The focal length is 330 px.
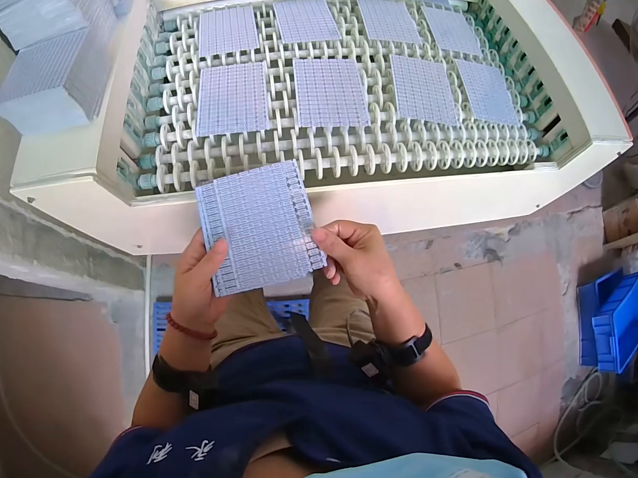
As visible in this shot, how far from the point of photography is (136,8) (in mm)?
369

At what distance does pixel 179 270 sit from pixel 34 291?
1264mm

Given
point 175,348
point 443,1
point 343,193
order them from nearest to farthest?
point 175,348 → point 343,193 → point 443,1

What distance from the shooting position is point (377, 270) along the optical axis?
346 mm

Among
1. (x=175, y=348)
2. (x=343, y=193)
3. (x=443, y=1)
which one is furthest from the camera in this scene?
(x=443, y=1)

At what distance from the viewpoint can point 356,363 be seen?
0.38 metres

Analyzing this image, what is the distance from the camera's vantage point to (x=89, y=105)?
0.28 metres

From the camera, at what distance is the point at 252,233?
1.162ft

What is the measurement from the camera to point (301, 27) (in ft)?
1.53

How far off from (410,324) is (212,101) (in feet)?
1.31

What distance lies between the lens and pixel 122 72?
1.126ft

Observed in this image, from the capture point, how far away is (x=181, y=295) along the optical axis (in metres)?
0.33

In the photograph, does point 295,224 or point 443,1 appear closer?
point 295,224

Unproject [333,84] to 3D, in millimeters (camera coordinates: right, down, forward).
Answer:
(28, -222, 437)

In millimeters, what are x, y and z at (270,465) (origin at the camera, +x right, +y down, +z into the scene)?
(-29, 193, 224)

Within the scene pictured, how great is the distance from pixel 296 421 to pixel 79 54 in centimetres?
44.1

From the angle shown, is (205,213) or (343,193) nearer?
(205,213)

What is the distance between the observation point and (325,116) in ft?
1.39

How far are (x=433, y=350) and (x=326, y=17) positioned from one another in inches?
21.76

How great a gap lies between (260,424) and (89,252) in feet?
2.81

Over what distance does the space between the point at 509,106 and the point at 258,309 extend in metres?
0.61

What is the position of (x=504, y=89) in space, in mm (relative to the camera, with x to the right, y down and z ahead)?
(353, -251, 475)

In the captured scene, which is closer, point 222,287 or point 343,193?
point 222,287
